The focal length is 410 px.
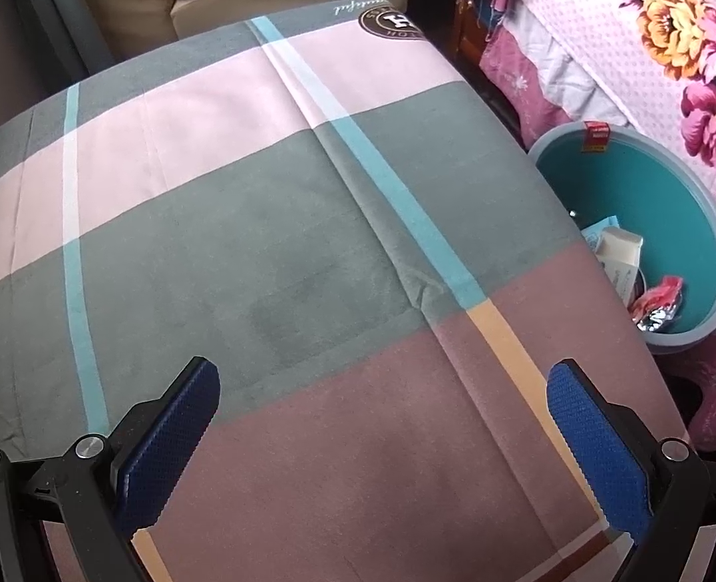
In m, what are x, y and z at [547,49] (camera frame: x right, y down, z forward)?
(0.287, -0.363, 0.494)

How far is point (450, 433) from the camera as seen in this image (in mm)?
176

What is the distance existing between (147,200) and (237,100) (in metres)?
0.10

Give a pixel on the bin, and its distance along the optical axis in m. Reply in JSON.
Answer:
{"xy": [671, 217], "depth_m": 0.342}

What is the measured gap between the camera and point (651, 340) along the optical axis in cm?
23.6

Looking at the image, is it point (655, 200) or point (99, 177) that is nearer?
point (99, 177)

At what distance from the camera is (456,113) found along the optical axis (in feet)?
0.86

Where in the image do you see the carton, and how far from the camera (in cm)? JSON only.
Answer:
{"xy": [622, 252], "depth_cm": 33.5}

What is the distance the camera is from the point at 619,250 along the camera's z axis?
1.101 feet

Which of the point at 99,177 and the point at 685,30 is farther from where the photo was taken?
the point at 685,30

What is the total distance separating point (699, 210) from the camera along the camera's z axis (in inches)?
11.87

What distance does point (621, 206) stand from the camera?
1.285ft

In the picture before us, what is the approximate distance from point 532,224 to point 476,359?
9.0cm

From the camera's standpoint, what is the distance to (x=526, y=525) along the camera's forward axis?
0.15 meters

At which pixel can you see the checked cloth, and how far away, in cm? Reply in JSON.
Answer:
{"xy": [258, 252], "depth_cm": 22.0}

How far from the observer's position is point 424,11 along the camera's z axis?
117.1 cm

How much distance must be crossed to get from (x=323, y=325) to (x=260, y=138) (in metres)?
0.14

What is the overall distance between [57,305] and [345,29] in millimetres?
325

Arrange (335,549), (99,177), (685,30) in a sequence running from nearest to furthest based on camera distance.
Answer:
(335,549) < (99,177) < (685,30)

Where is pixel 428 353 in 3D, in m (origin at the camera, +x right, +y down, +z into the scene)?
(0.033, 0.030, 0.193)
